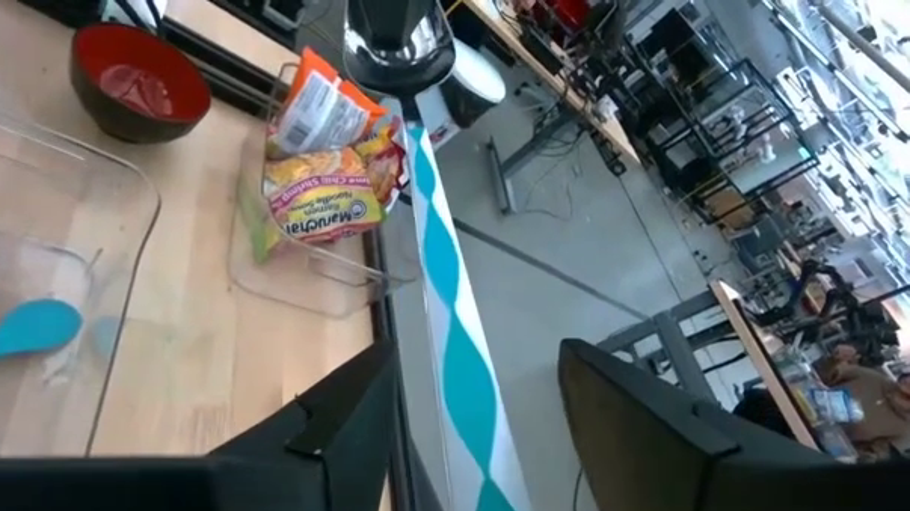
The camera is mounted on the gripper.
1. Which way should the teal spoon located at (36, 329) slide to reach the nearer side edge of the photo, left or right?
Left.
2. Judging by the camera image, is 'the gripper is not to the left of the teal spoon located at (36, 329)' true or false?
True.
